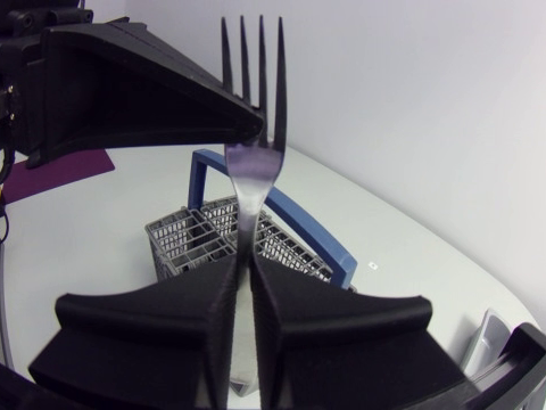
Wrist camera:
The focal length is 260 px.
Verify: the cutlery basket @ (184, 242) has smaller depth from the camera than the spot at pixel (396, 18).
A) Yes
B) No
A)
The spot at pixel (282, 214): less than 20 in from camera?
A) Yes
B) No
A)
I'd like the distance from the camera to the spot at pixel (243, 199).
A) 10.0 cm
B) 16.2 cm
A)
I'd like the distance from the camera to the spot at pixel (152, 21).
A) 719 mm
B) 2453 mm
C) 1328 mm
C)
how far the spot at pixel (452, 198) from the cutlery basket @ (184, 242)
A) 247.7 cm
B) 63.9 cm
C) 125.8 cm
B)
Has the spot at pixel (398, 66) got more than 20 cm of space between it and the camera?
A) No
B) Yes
B)
